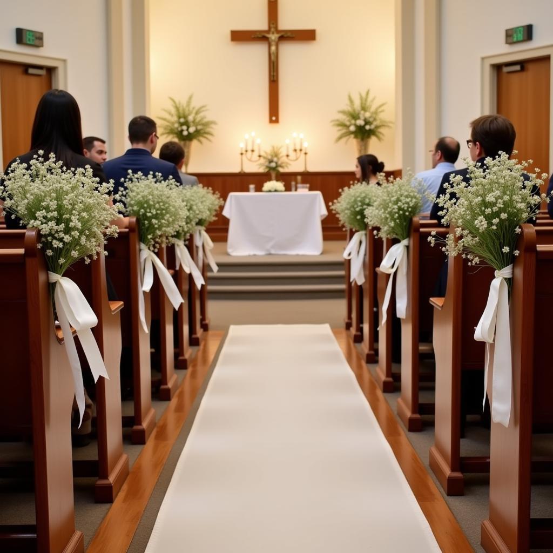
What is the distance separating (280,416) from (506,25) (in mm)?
6735

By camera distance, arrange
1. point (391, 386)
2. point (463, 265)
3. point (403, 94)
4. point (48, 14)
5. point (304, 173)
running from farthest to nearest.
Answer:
point (304, 173) → point (403, 94) → point (48, 14) → point (391, 386) → point (463, 265)

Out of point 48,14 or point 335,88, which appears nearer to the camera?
point 48,14

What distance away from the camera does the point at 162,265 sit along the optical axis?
4.21 m

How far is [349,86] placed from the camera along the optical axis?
509 inches

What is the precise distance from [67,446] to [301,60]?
36.8 ft

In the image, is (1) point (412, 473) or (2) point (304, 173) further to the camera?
(2) point (304, 173)

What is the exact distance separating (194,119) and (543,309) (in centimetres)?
1050

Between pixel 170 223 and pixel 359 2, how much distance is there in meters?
9.79

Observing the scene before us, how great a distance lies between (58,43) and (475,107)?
5040 mm

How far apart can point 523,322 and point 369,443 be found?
1518mm

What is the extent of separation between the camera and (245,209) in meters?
10.5

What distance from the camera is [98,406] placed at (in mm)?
3135

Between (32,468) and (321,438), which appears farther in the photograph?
(321,438)

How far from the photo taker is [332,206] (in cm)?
655

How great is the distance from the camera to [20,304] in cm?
240

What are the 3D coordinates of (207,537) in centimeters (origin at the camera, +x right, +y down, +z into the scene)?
(-23, 87, 265)

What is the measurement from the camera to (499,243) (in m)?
2.45

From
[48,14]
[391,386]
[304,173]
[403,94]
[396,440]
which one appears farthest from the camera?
[304,173]

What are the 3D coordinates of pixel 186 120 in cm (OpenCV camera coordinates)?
(-140, -242, 1231)

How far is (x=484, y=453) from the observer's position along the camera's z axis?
354 centimetres

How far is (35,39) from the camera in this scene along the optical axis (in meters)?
8.66

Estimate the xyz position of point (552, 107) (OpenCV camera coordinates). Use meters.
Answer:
(3.02, -1.85, 8.66)
